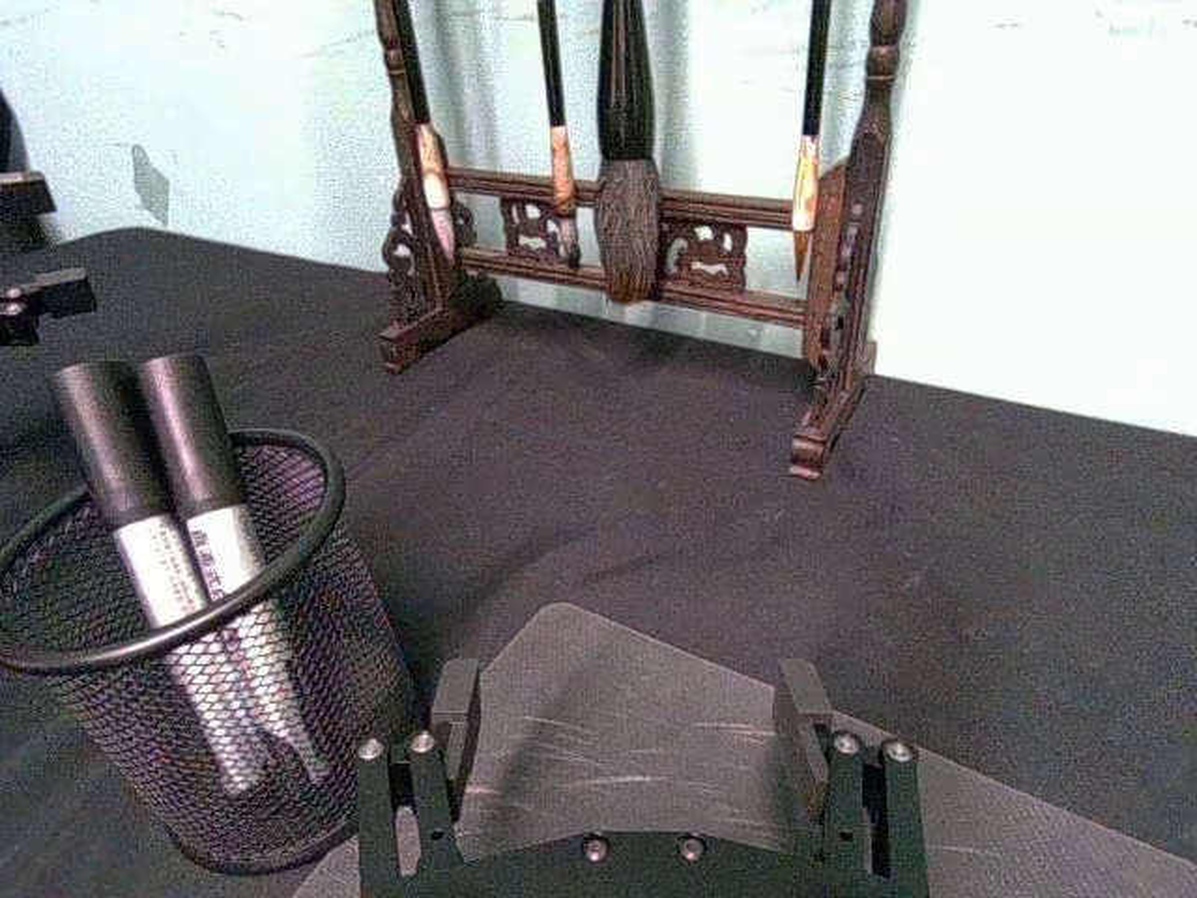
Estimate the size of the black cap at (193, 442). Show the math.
Real span ≈ 4.4 cm
Edges: (169, 357), (213, 509)
Span in pixels = √((213 - 169)² + (509 - 357)²) = 158 px
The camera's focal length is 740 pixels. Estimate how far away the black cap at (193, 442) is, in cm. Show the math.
Depth = focal length × real span / span in pixels = 740 × 4.4 / 158 = 20.6 cm
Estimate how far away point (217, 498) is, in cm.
20.2
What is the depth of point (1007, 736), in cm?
22.0
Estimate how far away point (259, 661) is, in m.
0.173
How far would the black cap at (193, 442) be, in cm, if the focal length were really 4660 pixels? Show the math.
Depth = focal length × real span / span in pixels = 4660 × 4.4 / 158 = 129.8 cm
